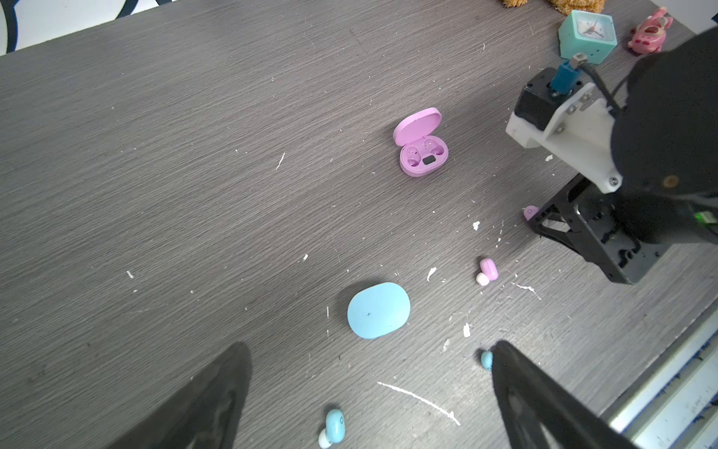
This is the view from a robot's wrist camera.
### What direction, left or right, puts the gripper in line with the pale purple-pink oval charging case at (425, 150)?
Right

### Self-check: in my camera frame, up or down to aim at the pale purple-pink oval charging case?
Up

### Please tell me the depth of the pale purple-pink oval charging case as seen from the camera.
Approximately 11.5 inches

